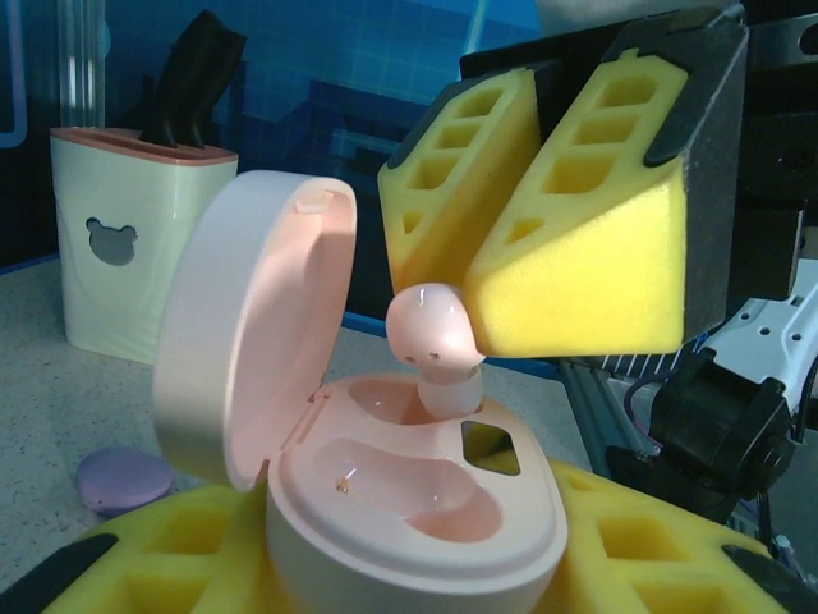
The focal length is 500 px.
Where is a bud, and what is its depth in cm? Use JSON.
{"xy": [432, 335], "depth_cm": 7.6}
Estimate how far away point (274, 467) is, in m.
0.067
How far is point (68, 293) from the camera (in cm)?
46.5
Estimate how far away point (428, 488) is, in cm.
6.9
